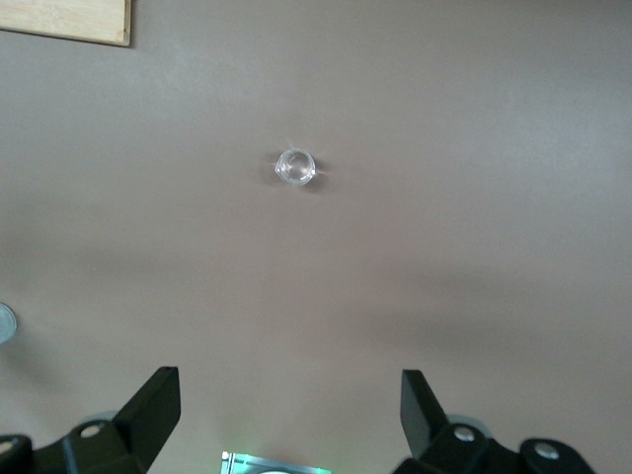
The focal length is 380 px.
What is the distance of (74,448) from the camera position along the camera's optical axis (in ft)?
0.323

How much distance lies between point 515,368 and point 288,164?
488 millimetres

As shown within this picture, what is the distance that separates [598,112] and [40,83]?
791mm

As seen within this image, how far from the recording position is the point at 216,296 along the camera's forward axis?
1.987ft

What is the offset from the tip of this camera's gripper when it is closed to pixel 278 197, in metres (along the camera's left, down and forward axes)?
(0.048, -0.120, 0.405)

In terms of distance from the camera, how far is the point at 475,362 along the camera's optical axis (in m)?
0.616

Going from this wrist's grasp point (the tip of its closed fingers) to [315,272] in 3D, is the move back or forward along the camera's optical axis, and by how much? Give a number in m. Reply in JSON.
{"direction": "forward", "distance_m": 0.428}

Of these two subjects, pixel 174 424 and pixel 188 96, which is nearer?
pixel 174 424

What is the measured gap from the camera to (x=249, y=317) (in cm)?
61.2

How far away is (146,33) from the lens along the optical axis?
52.2 centimetres

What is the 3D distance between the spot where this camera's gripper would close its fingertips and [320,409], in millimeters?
531

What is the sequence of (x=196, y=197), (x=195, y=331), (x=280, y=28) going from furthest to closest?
(x=195, y=331), (x=196, y=197), (x=280, y=28)

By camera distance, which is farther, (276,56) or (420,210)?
(420,210)

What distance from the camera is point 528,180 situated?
55.4 cm

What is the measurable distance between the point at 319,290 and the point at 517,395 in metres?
0.373

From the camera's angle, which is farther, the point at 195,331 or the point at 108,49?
the point at 195,331

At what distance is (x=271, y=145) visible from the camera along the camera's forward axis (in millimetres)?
552

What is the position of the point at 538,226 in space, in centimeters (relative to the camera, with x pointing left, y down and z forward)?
(-32.9, -1.8, 56.8)

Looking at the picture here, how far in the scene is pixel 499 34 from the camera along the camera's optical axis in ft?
1.681

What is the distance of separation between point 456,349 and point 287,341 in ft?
0.892

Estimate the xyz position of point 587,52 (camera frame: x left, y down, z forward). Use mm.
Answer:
(-365, -253, 515)

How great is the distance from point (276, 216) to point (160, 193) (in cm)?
17.7

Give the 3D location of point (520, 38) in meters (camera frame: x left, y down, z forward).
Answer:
(-0.274, -0.272, 0.513)

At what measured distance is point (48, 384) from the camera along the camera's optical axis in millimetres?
647

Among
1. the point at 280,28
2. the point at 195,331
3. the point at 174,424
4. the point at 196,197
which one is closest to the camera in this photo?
the point at 174,424

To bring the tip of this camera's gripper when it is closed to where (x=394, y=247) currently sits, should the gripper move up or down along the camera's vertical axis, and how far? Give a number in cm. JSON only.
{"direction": "up", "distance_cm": 4.7}

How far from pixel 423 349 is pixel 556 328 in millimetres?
212
